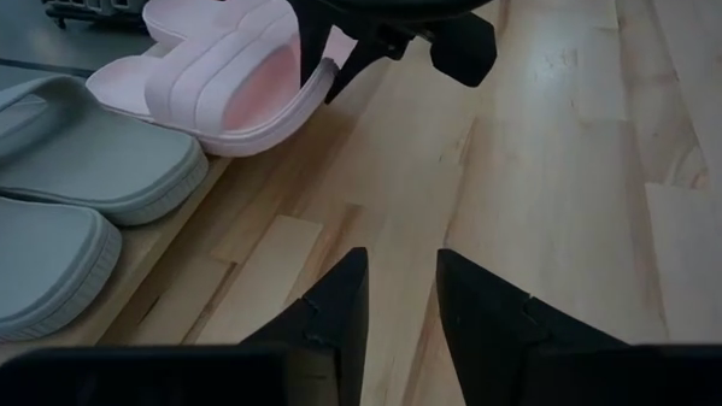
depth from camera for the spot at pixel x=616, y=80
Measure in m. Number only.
0.399
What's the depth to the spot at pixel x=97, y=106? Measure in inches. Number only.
12.8
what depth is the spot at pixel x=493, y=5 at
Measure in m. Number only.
0.551
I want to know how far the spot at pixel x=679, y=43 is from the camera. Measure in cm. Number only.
43.3
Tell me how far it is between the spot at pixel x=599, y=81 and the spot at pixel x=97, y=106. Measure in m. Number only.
0.478
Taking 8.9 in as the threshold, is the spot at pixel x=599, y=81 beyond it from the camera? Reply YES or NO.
YES
